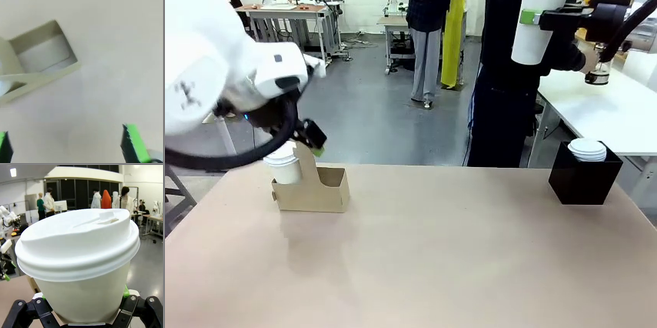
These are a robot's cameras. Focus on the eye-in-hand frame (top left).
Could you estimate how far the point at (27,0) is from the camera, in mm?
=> 419
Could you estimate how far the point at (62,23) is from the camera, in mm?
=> 411
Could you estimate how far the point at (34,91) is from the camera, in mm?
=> 404
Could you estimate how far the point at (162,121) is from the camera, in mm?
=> 386
